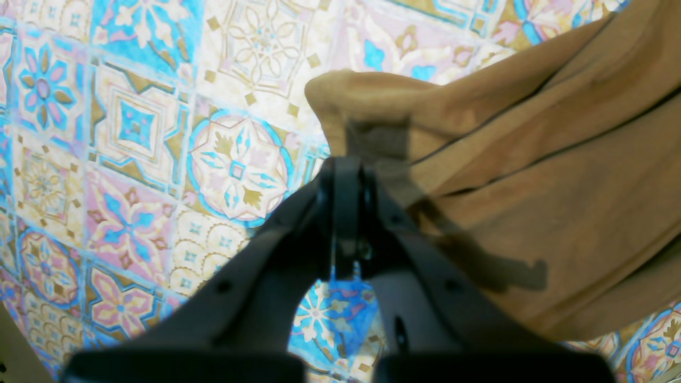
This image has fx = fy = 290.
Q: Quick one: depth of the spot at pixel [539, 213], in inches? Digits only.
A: 6.2
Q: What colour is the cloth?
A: Brown
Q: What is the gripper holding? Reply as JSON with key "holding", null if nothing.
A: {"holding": null}
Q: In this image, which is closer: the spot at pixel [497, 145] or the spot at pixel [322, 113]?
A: spot at pixel [497, 145]
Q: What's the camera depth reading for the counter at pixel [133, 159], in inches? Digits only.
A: 9.1
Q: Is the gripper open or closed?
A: Closed
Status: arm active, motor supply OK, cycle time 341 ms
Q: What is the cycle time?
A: 341 ms
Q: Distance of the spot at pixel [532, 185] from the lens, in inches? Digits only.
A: 6.1
